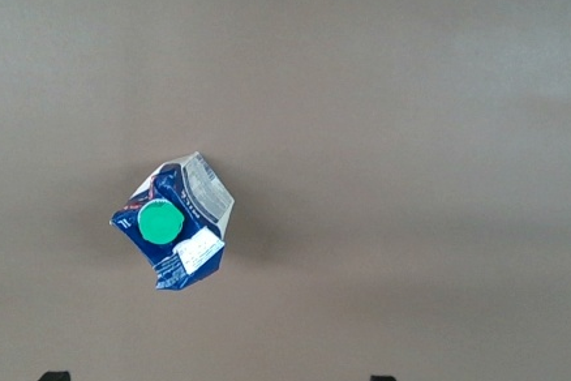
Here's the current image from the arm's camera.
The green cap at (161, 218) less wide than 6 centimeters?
yes
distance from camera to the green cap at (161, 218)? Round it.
15 inches
